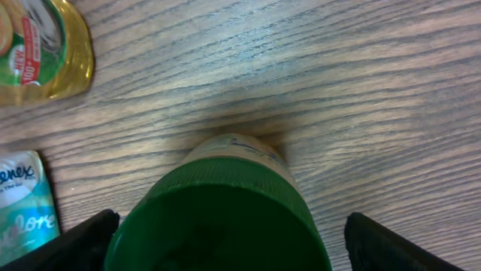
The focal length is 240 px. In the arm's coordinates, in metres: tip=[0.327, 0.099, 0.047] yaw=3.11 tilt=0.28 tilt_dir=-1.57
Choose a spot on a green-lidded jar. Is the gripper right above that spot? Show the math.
Green-lidded jar: pixel (221, 218)
Going straight down, the gripper lands at: (237, 224)
Offset right in the picture ≈ -0.005 m
Offset up in the picture ≈ 0.016 m
Picture right, in the arm's axes = (cos(yaw), sin(yaw)) = (cos(3.11), sin(3.11)) = (-1.000, 0.032)
Picture up, in the arm's axes = (-sin(yaw), cos(yaw)) = (-0.032, -1.000)
Move = offset right × picture right + offset up × picture up = -0.005 × (-1.000, 0.032) + 0.016 × (-0.032, -1.000) = (0.004, -0.016) m
Target = tip + move = (0.327, 0.099) + (0.004, -0.016) = (0.331, 0.083) m
Length of the move = √(0.004² + (-0.016)²) = 0.016 m
Lined up (within 0.02 m)? 0.016 < 0.02, so yes
